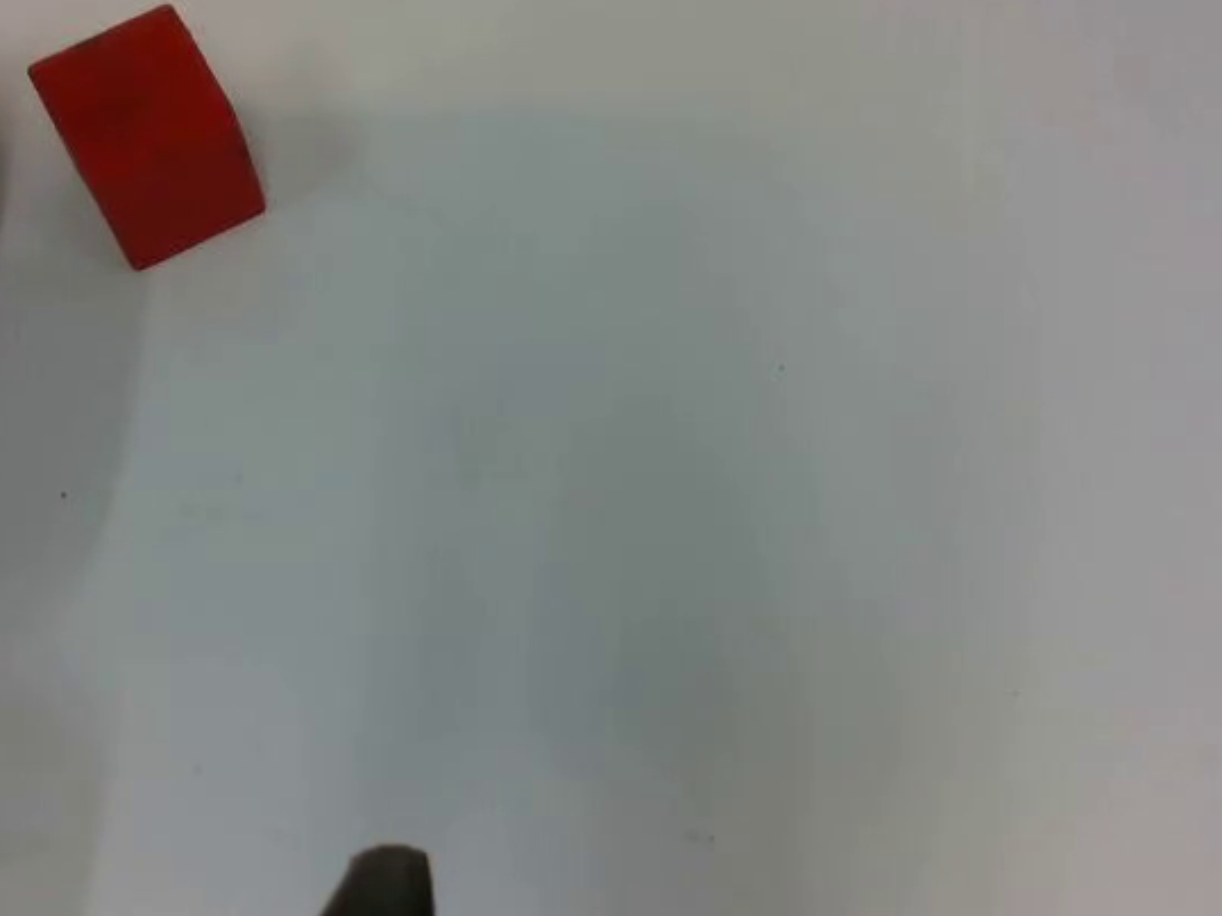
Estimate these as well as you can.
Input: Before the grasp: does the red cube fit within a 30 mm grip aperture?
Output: No
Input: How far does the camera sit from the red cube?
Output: Approximately 412 mm
